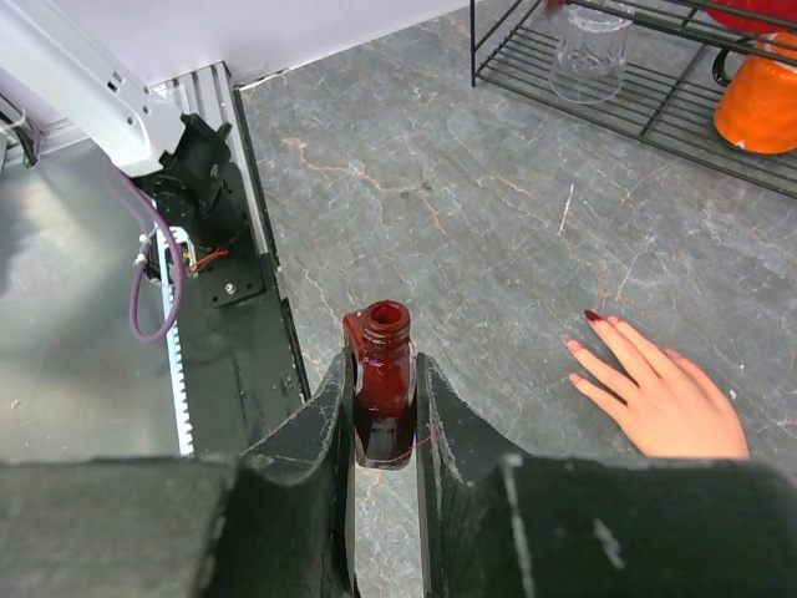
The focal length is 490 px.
If you walked around to the far side and faced the camera, would the dark red bottle near 375,330 be on your right or left relative to the orange mug near 756,111? Answer: right
Looking from the camera, where would a wedge on the dark red bottle near 375,330 stop it from drifting sideways into the orange mug near 756,111, right or left? Answer: right
Using top-left origin pixel coordinates, which of the dark red bottle near 375,330 or the red mug near 749,24 has the minimum vertical coordinate? Answer: the red mug
Starting from the middle of the photo, should the arm slide left or right to avoid the red mug near 749,24? Answer: left
To centre the red mug near 749,24 in the shot, which way should the camera pan, left or right? Answer: right
